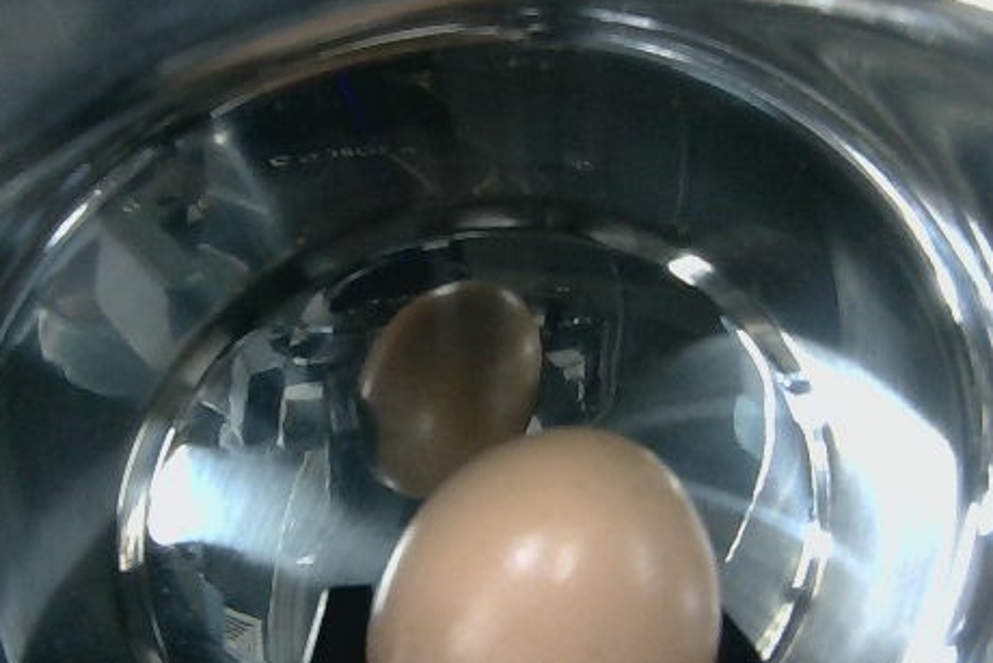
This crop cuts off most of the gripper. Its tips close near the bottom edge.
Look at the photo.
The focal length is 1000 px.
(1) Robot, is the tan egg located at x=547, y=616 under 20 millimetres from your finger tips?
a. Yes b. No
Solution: b
